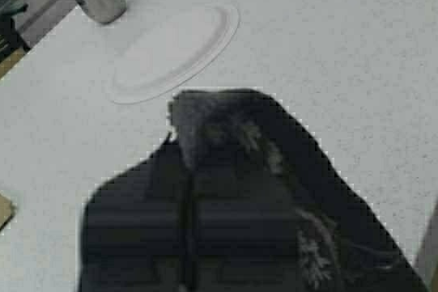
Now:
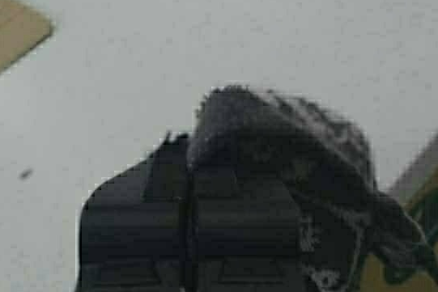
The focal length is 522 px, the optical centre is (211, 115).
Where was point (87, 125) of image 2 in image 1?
out of view
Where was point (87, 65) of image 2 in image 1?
[54, 244]
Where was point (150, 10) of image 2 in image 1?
[111, 172]
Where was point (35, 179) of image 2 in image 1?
out of view
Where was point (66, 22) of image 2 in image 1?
[28, 199]
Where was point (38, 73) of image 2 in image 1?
[4, 263]
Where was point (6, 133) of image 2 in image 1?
out of view
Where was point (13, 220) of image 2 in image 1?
out of view
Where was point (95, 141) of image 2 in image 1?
out of view
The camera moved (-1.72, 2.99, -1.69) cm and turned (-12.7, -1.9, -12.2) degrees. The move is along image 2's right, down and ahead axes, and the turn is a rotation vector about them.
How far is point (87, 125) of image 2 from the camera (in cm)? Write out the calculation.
Same point in image 1: out of view, so can't triangulate
Depth ~ 44.0 cm
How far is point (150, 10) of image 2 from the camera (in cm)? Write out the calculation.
Same point in image 1: (111, 172)
Lens distortion: small
Corrected for the turn = (111, 172) rotated by (12.7, 1.9, 12.2) degrees = (131, 36)
Shift in y = 36 - 10 = 26 px
Pixels from centre = 36 - 115 = -79 px
Depth = (focal length * move down - pixels from centre * move ahead) / shift = (522 * 2.99 - (-79) * (-1.69)) / 26 = (1560.78 - 133.51) / 26 = 1427.27 / 26 = 54.9 cm
